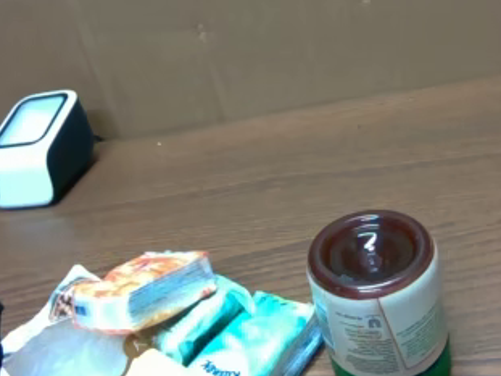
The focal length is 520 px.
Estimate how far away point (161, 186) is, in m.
0.544
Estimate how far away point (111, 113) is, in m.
0.678
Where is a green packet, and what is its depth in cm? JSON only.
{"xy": [256, 357], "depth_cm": 28.4}
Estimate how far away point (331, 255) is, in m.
0.261
